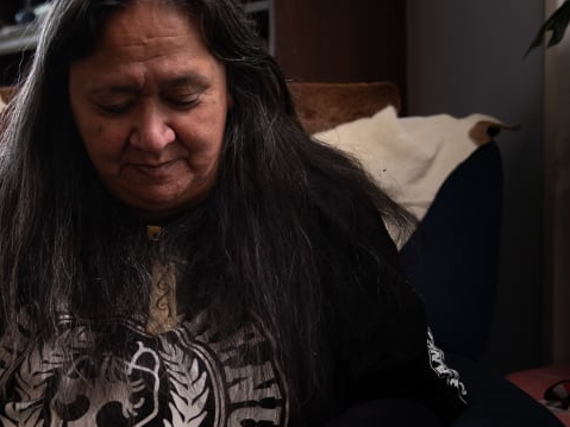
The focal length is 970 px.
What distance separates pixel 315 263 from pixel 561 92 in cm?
83

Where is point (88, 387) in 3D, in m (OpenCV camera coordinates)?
(-0.22, 0.20, 1.08)

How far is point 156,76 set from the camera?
3.63 feet

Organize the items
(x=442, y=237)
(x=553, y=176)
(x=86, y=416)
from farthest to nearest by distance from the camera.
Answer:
(x=553, y=176) > (x=442, y=237) > (x=86, y=416)

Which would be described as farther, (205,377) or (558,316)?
(558,316)

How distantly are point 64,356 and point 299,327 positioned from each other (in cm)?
28

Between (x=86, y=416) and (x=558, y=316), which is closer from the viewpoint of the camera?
(x=86, y=416)

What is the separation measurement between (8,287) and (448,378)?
1.76 feet

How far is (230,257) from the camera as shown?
1.16 metres

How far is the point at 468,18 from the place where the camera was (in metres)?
2.07

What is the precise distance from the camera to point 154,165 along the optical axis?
1136 mm

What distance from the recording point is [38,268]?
1.15m

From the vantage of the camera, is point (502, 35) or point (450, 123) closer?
point (450, 123)

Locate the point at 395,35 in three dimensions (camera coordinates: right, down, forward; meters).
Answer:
(0.25, -0.41, 2.30)

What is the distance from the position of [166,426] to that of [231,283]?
0.62ft

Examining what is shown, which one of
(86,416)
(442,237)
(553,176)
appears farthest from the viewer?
(553,176)

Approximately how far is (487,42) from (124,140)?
1.09 meters

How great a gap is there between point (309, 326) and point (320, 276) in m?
0.08

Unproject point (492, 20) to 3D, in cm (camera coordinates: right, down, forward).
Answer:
(40, -38, 200)

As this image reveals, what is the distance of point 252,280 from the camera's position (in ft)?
3.75

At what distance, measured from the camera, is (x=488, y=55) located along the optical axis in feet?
6.61

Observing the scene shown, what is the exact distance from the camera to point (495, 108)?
2002 millimetres

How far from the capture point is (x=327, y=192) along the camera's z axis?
1.25 metres
